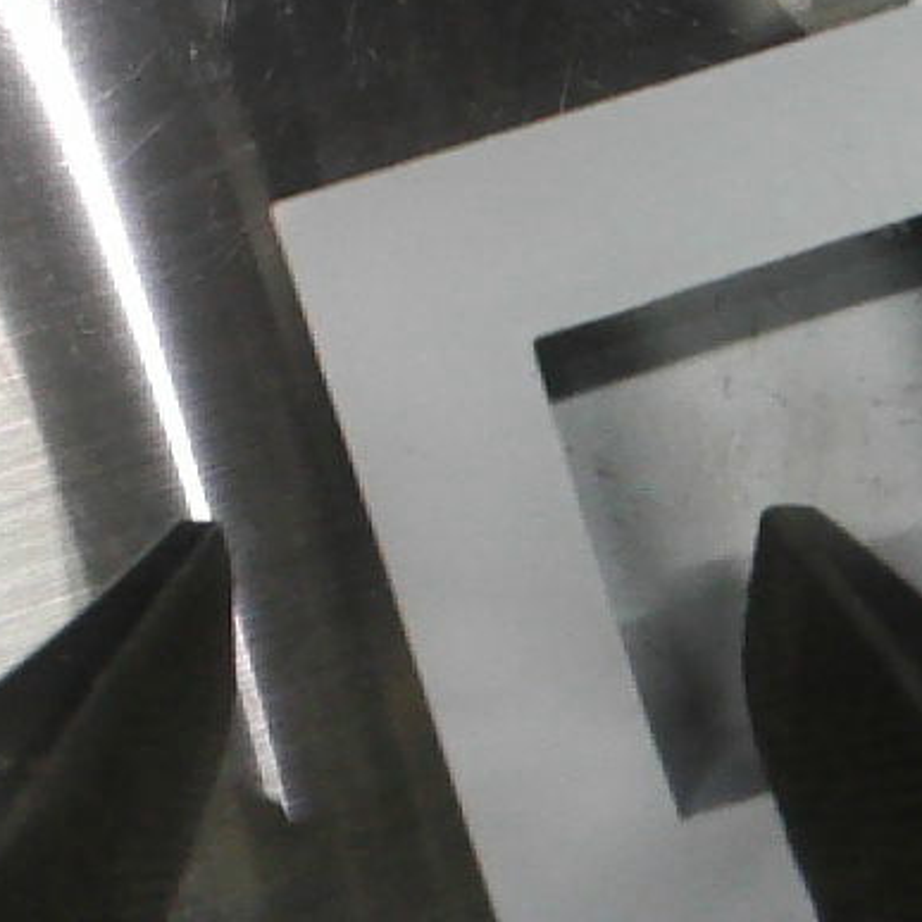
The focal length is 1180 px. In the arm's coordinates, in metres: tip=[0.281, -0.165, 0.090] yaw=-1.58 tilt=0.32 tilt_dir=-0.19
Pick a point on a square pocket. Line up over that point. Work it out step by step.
Square pocket: pixel (832, 399)
Where the gripper would land: (503, 591)
Error right in the image ≈ 0.039 m
Error up in the image ≈ 0.017 m
Image right, in the arm's axes = (cos(yaw), sin(yaw)) = (cos(-1.58), sin(-1.58)) = (-0.009, -1.000)
Image up, in the arm's axes = (-sin(yaw), cos(yaw)) = (1.000, -0.009)
Move = error right × image right + error up × image up = 0.039 × (-0.009, -1.000) + 0.017 × (1.000, -0.009) = (0.017, -0.039) m
New position = tip + move = (0.281, -0.165) + (0.017, -0.039) = (0.298, -0.204) m
Length of the move = √(0.017² + (-0.039)²) = 0.043 m
Lined up to begin with (within 0.02 m)? 0.043 ≥ 0.02, so no
